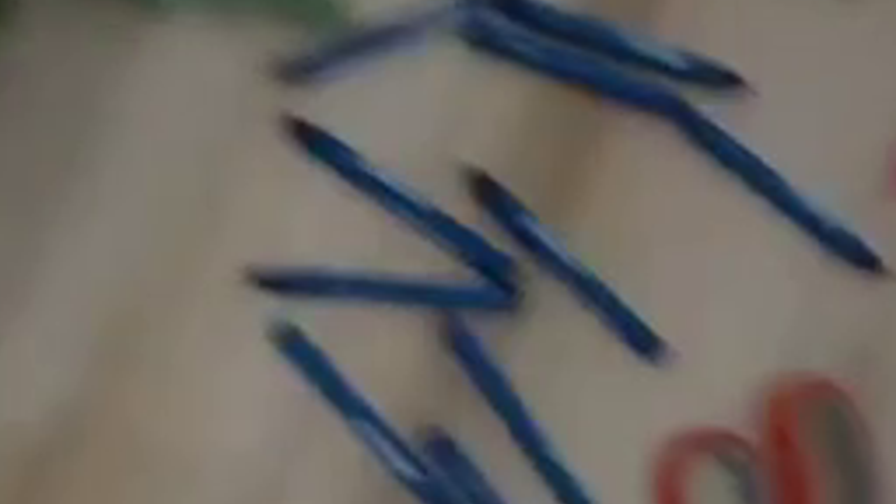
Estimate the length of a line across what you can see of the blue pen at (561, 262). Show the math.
Actual span ~ 8.7 cm
Edges: (466, 170), (660, 357)
Span in pixels = sqrt((660 - 466)**2 + (357 - 170)**2) = 269 px
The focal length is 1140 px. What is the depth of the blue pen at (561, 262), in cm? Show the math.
Depth = focal length * actual span / span in pixels = 1140 * 8.7 / 269 = 36.9 cm
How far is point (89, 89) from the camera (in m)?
0.328
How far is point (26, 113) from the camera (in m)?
0.324
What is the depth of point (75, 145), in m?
0.327
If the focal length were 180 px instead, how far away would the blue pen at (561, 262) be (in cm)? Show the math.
Depth = focal length * actual span / span in pixels = 180 * 8.7 / 269 = 5.8 cm
